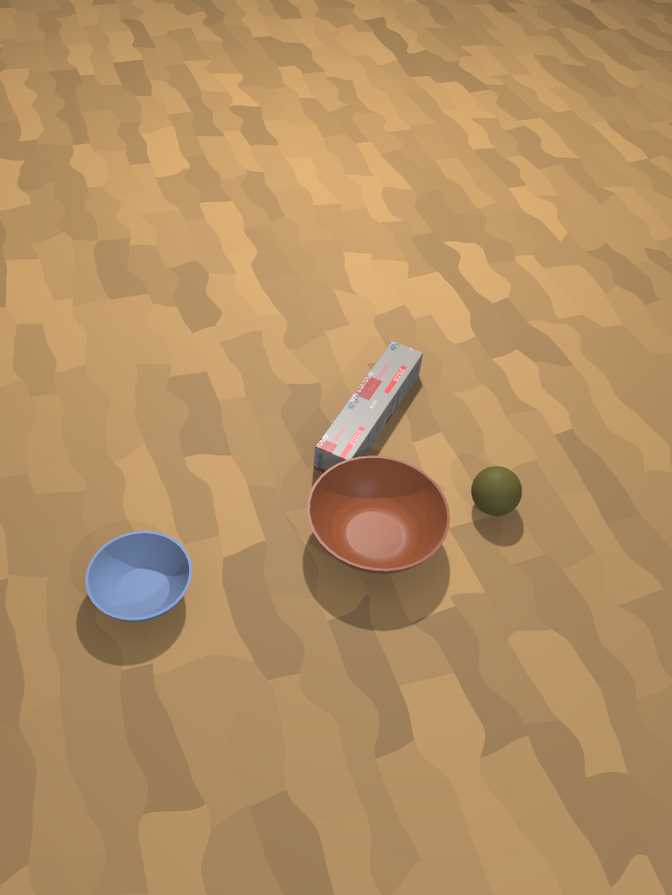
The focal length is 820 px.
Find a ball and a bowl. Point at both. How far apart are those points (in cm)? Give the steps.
Ball: pixel (496, 490), depth ≈ 89.9 cm
Bowl: pixel (138, 576), depth ≈ 85.0 cm
Offset across the image ≈ 39.2 cm
Depth offset = 89.9 - 85.0 = 4.9 cm
Straight-line distance = √(offset across the image² + depth offset²) = √(39.2² + 4.9²) = 39.5 cm
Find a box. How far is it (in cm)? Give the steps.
Position in the image: (369, 407)
Opposite edges: (350, 397), (386, 424)
Apparent span = √((386 - 350)² + (424 - 397)²) = 45 px
Physical span ≈ 5.5 cm
Distance = focal length × physical span / apparent span = 820 × 5.5 / 45 = 100.2 cm
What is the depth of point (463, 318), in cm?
117.1
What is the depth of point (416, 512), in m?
0.916
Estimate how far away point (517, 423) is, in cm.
103.9
